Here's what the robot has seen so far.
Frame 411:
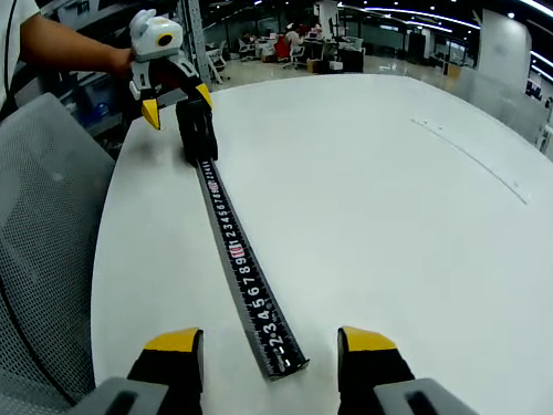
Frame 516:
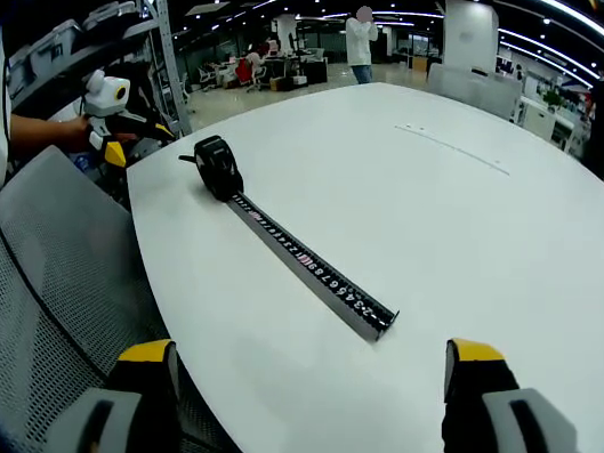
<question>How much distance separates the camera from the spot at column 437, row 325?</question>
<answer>0.175m</answer>
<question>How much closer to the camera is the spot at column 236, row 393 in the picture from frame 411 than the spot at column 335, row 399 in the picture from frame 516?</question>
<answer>0.033m</answer>
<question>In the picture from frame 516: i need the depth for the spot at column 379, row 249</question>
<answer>0.246m</answer>
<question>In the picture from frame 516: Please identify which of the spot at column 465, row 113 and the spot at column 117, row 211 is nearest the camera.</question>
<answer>the spot at column 117, row 211</answer>
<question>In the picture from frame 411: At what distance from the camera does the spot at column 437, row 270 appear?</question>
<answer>0.164m</answer>
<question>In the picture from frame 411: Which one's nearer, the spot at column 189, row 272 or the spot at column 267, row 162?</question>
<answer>the spot at column 189, row 272</answer>
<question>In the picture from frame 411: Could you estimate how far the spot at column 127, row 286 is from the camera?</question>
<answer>0.171m</answer>
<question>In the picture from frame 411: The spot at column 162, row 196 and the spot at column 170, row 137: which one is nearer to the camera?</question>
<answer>the spot at column 162, row 196</answer>
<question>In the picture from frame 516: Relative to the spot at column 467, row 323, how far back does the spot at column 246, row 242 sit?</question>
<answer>0.104m</answer>
